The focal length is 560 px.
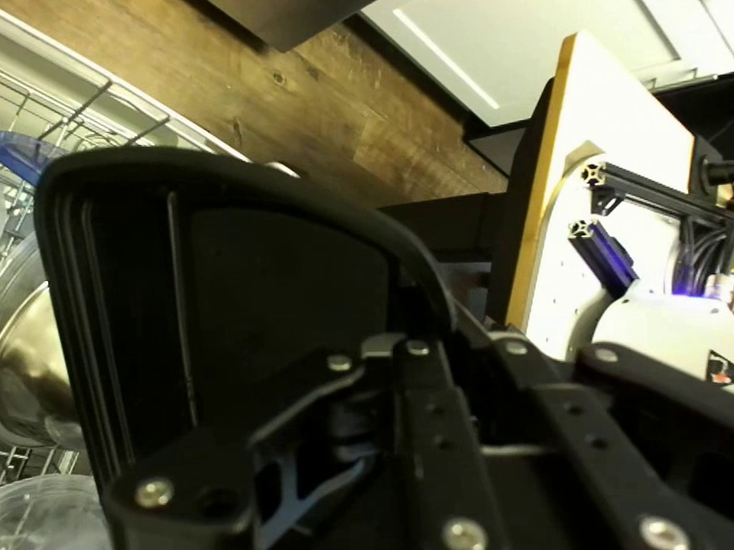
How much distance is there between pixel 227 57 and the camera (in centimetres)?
121.3

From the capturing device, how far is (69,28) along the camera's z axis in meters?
0.988

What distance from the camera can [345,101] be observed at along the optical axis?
1.455 meters

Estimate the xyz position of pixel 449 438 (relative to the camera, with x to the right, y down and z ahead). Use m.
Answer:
(0.013, 0.026, 0.091)

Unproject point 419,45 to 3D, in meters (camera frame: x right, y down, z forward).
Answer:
(0.133, -0.595, 1.466)

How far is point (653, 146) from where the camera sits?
0.730 meters

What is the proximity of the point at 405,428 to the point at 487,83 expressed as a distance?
1.563m

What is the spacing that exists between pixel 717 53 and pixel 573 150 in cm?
74.1

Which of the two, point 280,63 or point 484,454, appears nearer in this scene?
point 484,454

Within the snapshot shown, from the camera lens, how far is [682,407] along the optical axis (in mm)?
108

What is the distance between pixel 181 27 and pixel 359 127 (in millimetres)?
520

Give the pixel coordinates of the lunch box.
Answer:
(288, 268)

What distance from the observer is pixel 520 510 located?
3.33 inches

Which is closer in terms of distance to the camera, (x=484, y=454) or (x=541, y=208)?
(x=484, y=454)

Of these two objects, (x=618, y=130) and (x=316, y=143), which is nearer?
(x=618, y=130)

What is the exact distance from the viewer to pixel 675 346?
0.529 metres

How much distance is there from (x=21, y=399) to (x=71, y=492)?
0.305ft

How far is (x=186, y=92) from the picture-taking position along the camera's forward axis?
45.01 inches
